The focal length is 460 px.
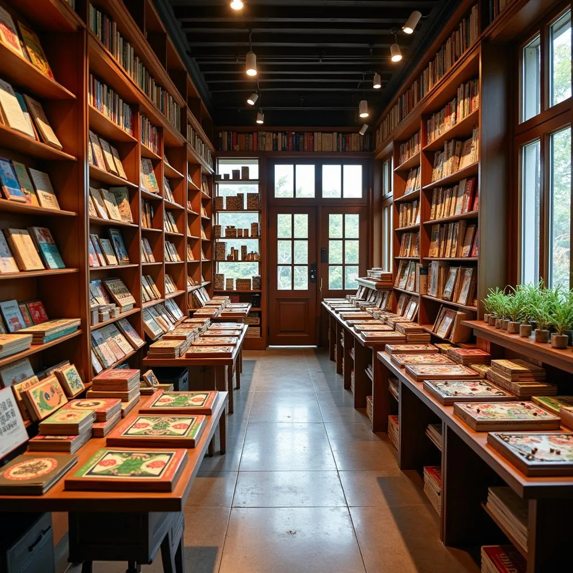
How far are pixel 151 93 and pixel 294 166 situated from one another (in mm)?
4034

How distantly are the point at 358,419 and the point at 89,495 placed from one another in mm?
3289

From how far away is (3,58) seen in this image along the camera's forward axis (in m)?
2.09

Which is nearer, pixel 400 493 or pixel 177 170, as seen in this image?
pixel 400 493

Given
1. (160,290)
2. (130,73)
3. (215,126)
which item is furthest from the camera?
(215,126)

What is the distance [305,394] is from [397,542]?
279 cm

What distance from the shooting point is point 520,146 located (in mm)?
3201

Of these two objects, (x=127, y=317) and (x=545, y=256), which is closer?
(x=545, y=256)

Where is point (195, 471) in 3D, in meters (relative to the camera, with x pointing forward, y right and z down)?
(1.71, -0.34, 0.69)

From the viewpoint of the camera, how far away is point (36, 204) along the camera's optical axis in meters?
2.41

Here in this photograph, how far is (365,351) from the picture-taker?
4.71 meters

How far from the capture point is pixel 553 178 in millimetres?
2840

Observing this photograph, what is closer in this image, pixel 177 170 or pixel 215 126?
pixel 177 170

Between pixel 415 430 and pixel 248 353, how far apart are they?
4454mm

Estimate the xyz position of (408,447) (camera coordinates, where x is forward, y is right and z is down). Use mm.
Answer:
(3391, 897, 1190)

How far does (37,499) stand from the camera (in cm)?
151

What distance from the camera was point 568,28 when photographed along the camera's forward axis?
2699 mm

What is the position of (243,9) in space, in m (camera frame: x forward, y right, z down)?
(4.42, -0.41, -2.66)

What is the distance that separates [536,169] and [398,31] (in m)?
2.64

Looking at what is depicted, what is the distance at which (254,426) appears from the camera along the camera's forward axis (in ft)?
13.9

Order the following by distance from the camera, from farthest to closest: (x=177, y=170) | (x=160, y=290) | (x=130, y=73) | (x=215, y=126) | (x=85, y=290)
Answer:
(x=215, y=126) → (x=177, y=170) → (x=160, y=290) → (x=130, y=73) → (x=85, y=290)

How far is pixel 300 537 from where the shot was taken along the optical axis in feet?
8.25

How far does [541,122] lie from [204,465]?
10.8ft
